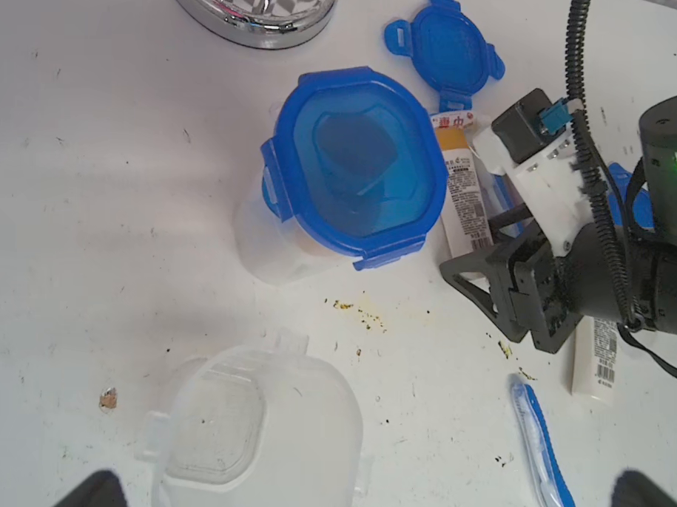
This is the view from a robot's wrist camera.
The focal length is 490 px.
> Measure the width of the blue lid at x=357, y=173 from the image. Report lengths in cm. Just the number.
8.5
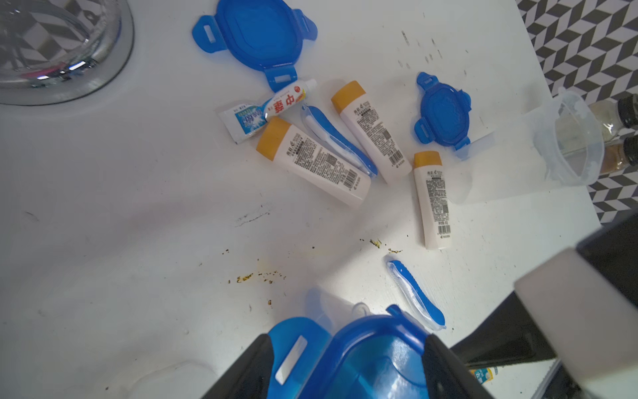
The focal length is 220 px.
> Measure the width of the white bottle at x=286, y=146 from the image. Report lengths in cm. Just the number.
3.7
